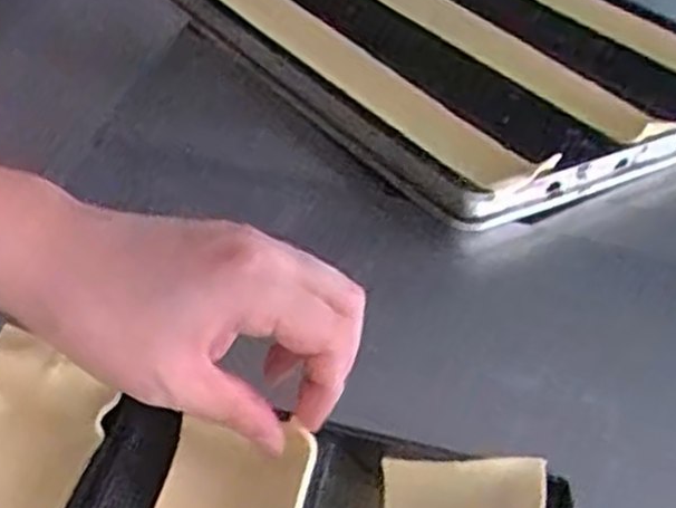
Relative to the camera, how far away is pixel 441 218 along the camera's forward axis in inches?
25.05

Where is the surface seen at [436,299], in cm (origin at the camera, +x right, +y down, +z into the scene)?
(7.5, 3.5, 69.5)

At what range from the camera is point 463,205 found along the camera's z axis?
0.615 metres

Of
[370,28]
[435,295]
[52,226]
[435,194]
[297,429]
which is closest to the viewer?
[52,226]

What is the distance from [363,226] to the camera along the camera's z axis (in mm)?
710

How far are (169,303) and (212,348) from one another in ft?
0.099

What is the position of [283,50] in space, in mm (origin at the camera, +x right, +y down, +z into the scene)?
(-46, -171, 759)

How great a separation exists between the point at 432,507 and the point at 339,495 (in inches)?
1.68

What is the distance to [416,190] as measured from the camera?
646 millimetres

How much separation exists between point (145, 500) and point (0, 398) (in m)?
0.086

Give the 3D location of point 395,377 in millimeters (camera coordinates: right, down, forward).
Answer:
(50, 110, 798)

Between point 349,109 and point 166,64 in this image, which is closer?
point 349,109

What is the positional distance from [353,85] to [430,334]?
208 millimetres

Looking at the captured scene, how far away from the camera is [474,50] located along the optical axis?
813 millimetres

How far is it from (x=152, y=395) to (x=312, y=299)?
0.079 metres

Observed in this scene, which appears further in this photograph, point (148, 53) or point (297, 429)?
point (148, 53)

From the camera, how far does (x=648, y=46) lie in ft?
2.459

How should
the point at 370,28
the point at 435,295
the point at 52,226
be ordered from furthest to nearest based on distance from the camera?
the point at 370,28 → the point at 435,295 → the point at 52,226

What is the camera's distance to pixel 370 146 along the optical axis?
66.6 centimetres

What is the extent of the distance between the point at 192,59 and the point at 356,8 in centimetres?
17.6

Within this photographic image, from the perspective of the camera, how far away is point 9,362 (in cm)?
41.7

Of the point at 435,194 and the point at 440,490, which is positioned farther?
the point at 435,194

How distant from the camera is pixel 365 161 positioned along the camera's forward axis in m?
0.679
